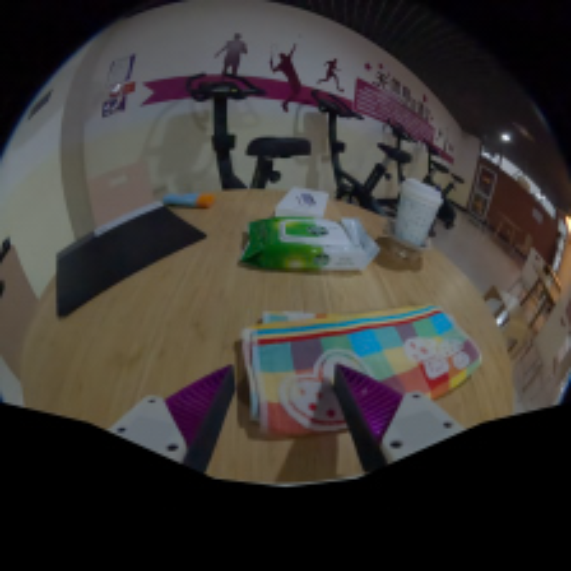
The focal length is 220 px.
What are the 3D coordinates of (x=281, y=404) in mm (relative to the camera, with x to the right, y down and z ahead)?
(-3, 98, 165)

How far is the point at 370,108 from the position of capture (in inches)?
76.26

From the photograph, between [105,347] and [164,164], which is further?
[164,164]

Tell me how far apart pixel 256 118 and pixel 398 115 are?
7.443 ft

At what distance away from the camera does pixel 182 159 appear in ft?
4.727

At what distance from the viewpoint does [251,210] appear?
50.0 centimetres

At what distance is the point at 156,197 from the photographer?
4.969 ft

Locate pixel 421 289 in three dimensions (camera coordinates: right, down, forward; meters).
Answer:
(0.236, 0.008, 0.336)

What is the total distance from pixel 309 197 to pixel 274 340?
0.419 metres

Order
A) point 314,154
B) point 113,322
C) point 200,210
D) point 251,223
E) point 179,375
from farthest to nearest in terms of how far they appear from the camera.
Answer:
point 314,154, point 200,210, point 251,223, point 113,322, point 179,375

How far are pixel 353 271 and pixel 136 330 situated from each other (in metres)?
0.325

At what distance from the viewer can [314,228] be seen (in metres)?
0.362

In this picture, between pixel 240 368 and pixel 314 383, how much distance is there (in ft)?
0.242

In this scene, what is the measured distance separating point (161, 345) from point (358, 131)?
2863mm

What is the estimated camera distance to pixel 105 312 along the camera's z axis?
8.98 inches

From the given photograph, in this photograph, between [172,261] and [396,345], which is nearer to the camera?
[396,345]

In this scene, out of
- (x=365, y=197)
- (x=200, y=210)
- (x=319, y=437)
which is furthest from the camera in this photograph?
(x=365, y=197)

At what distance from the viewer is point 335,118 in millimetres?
1561

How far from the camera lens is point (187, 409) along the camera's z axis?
0.089 m

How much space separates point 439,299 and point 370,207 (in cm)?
159.9

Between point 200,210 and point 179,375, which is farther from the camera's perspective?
point 200,210

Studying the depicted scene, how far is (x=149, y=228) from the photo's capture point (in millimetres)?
388

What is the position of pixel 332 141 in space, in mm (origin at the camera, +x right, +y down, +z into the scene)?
(423, -1292, 1682)
